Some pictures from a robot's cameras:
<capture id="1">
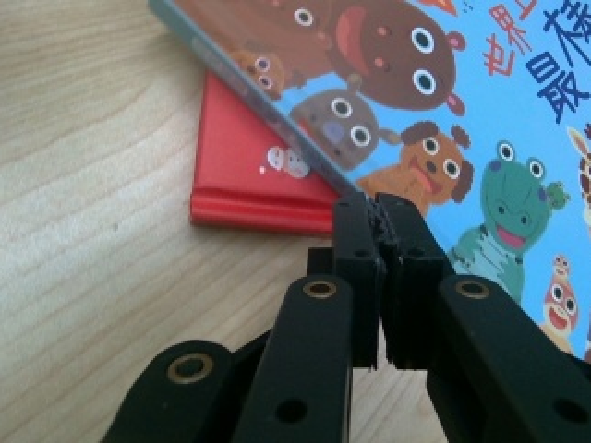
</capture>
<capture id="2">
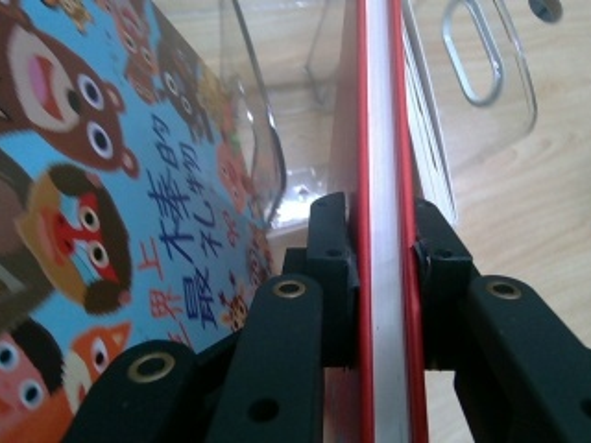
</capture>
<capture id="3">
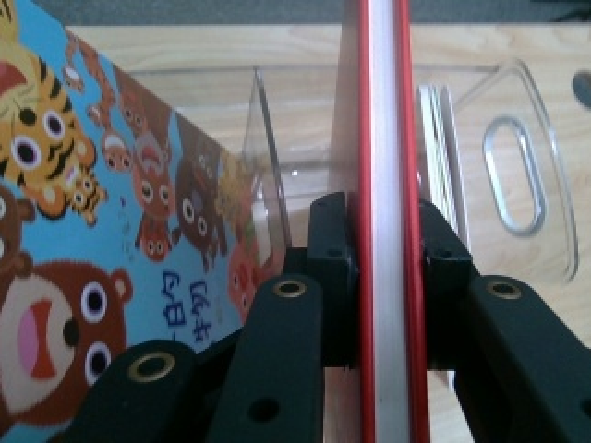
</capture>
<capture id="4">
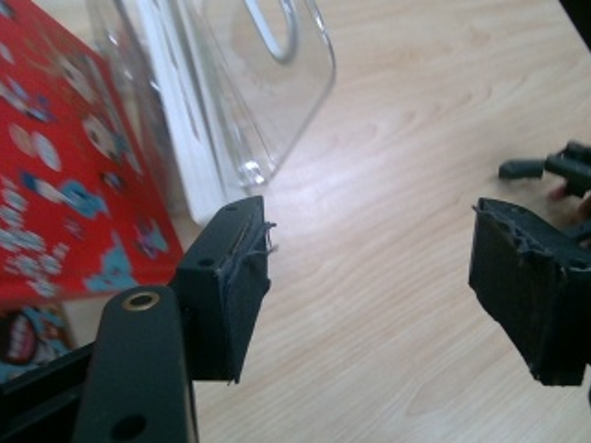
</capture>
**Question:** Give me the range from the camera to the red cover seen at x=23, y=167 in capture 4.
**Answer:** 16.8 centimetres, roughly.

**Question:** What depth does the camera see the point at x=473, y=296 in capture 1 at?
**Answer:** I'd estimate 6.7 centimetres.

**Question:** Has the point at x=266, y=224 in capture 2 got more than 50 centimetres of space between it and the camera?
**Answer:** no

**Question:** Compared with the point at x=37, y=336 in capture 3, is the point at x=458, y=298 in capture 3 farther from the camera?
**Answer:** no

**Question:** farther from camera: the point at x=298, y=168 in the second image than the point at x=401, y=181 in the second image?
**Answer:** yes

